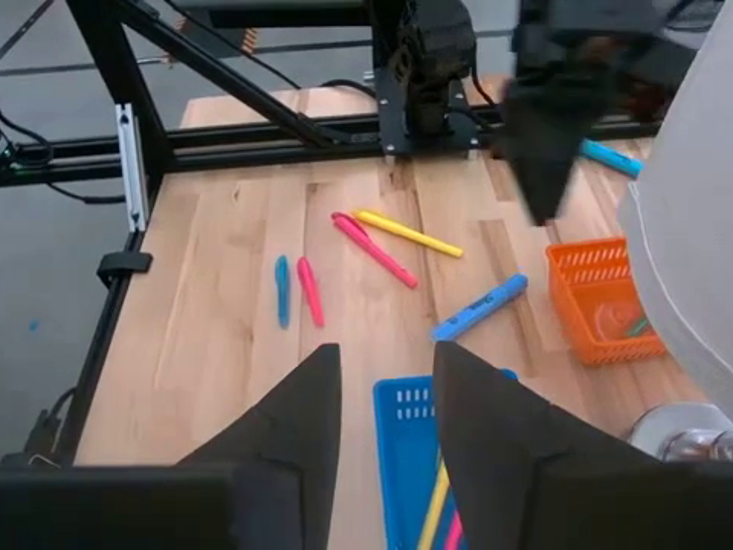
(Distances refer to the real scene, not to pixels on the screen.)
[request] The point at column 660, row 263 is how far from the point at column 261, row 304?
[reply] 393 millimeters.
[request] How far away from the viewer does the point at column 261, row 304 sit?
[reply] 513 millimeters.
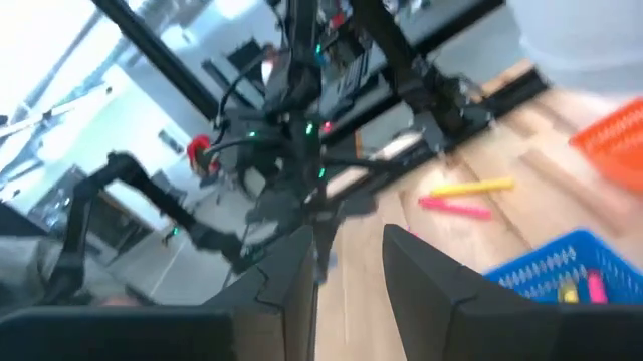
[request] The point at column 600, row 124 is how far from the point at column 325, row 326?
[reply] 459 millimeters.
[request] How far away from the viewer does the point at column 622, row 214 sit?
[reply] 350 millimeters.
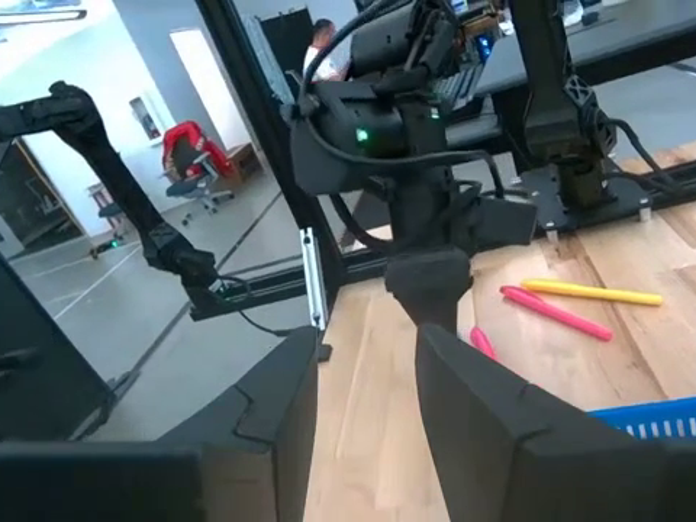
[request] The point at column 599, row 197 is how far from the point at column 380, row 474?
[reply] 447 millimeters.
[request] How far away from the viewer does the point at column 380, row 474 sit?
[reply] 401 millimeters.
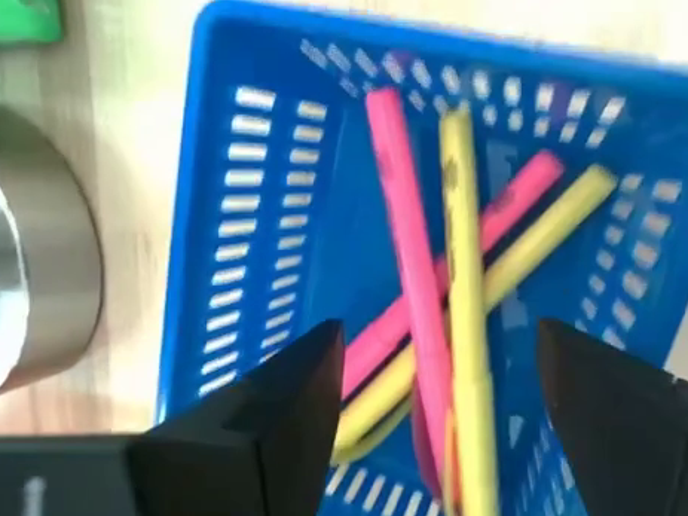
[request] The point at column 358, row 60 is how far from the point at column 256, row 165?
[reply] 44 millimeters.
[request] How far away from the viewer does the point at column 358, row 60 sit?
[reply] 111 millimeters.
